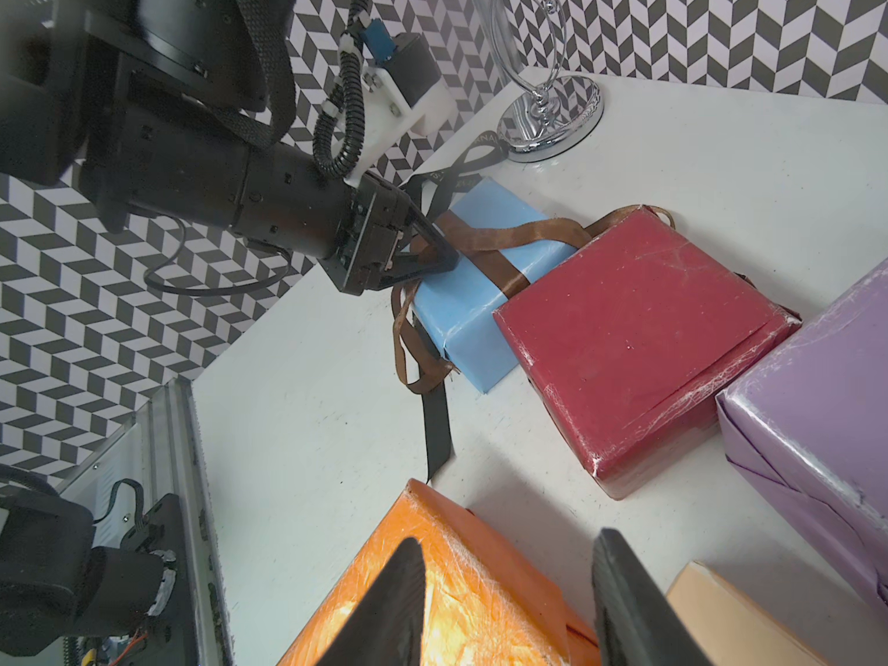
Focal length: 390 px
Pushed sideways the short way to the frame's border, which border does the lilac box at (869, 424) hit, right or left? right
To tow the lilac box at (869, 424) further from the centre of the photo, which side of it should the rope be tied to, right or left? right
